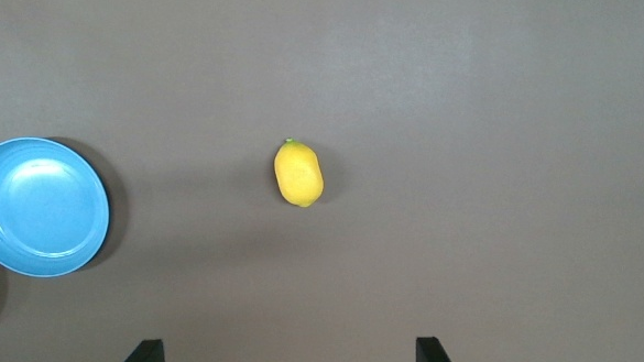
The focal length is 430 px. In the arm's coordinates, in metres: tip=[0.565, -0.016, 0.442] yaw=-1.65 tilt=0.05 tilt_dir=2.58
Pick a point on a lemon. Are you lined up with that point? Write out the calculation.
Lemon: pixel (301, 184)
Where the gripper would land: (315, 186)
Error right in the picture ≈ -0.018 m
Error up in the picture ≈ 0.003 m
Picture right, in the arm's axes = (cos(yaw), sin(yaw)) = (cos(-1.65), sin(-1.65)) = (-0.079, -0.997)
Picture up, in the arm's axes = (-sin(yaw), cos(yaw)) = (0.997, -0.079)
Move = error right × picture right + error up × picture up = -0.018 × (-0.079, -0.997) + 0.003 × (0.997, -0.079) = (0.004, 0.018) m
Goal = tip + move = (0.565, -0.016) + (0.004, 0.018) = (0.569, 0.002) m
Length of the move = √(0.004² + 0.018²) = 0.018 m
Lined up (within 0.02 m)? 0.018 < 0.02, so yes
